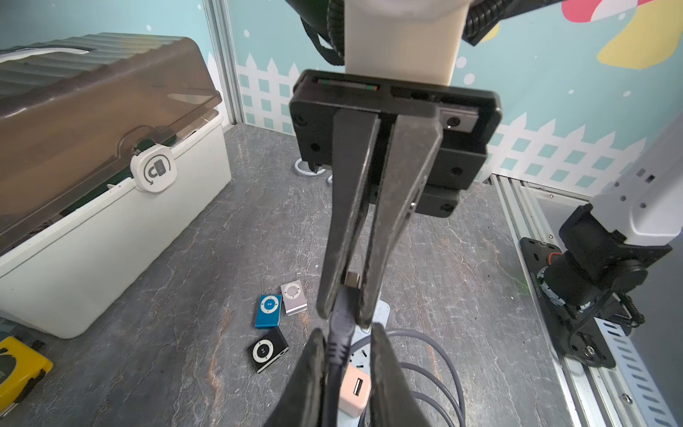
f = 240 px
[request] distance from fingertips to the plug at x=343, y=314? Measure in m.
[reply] 0.014 meters
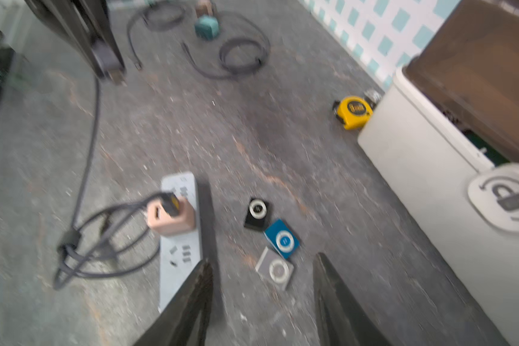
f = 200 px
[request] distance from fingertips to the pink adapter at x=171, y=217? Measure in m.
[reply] 0.142 meters
